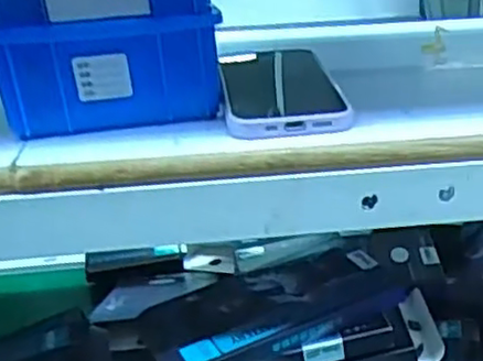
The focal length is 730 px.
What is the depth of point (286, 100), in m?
0.47
